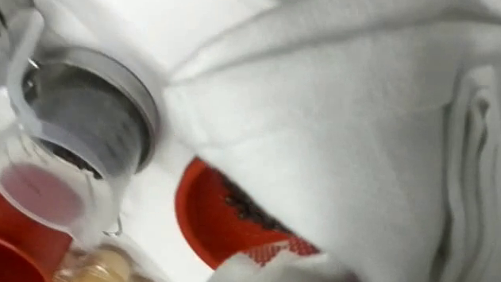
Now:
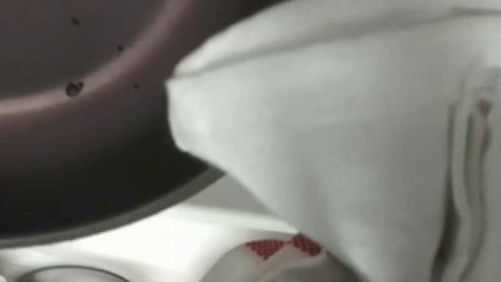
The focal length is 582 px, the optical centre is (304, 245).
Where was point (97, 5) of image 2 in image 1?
out of view
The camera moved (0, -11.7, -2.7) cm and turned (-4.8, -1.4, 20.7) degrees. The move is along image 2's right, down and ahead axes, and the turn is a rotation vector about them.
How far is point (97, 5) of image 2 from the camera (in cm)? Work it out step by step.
Same point in image 1: out of view, so can't triangulate
Depth ≈ 22.0 cm
